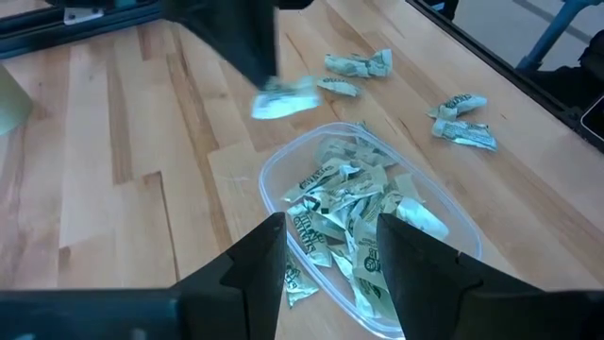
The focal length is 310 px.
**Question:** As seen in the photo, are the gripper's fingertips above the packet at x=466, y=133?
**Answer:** No.

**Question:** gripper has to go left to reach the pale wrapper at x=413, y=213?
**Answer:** No.

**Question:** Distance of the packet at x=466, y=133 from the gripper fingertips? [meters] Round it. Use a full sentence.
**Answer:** The straight-line distance between the gripper tips and the packet at x=466, y=133 is 0.22 m.

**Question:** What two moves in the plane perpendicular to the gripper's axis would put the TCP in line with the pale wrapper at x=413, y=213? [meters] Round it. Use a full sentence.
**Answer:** The in-plane displacement from the gripper axis to the pale wrapper at x=413, y=213 amounts to 0.06 m right and 0.03 m down.

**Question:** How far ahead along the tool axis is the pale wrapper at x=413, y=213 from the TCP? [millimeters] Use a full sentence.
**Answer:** Measured along the approach axis, the fingertips are short of the pale wrapper at x=413, y=213 by 71 mm.

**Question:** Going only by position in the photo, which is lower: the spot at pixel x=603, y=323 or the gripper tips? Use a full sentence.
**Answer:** In the photo, the spot at pixel x=603, y=323 appears lower than the gripper tips.

